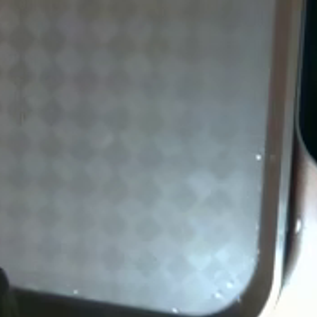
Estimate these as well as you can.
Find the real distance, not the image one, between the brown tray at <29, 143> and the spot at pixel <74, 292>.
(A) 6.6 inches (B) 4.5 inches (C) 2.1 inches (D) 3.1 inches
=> D
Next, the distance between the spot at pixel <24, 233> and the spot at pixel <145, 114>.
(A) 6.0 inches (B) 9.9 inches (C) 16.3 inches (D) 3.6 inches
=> D
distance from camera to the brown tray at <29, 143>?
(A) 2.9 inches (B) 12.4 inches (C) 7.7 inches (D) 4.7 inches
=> B
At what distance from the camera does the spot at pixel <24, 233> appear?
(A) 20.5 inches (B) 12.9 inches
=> B
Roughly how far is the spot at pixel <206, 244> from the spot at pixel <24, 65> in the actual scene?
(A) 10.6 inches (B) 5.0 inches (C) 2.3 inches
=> B
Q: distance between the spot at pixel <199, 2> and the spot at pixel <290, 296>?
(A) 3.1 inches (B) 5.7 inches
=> B
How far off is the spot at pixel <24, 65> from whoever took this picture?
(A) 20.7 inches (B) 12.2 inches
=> B
